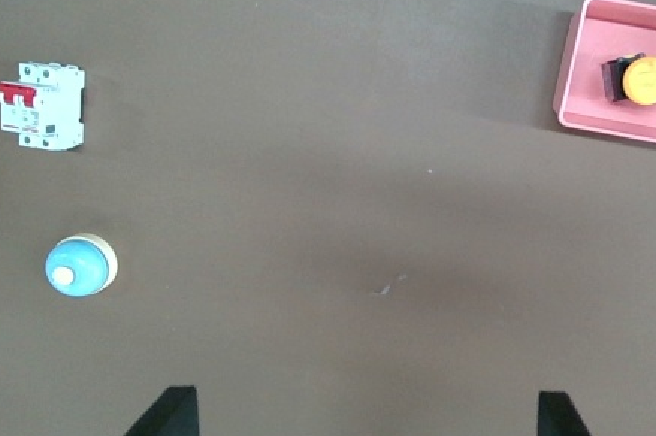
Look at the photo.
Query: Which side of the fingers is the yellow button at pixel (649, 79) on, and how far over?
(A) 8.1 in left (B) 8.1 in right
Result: (B) 8.1 in right
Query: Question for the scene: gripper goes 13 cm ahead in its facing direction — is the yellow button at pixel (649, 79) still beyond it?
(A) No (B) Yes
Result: (B) Yes
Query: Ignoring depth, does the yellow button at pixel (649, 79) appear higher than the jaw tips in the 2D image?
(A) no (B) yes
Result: (B) yes
